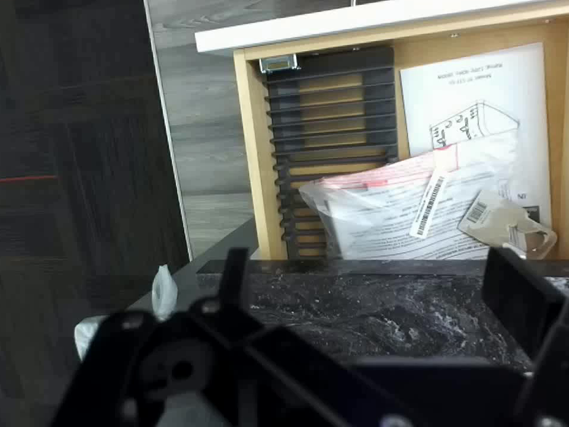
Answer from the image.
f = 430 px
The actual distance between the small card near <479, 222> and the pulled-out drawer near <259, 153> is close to 10.7 inches.
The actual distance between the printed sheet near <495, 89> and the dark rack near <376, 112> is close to 5.1 inches.
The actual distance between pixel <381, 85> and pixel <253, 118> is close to 6.0 inches.
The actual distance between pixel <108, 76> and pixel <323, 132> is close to 45.8 inches.
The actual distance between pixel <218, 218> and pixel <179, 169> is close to 8.3 inches.
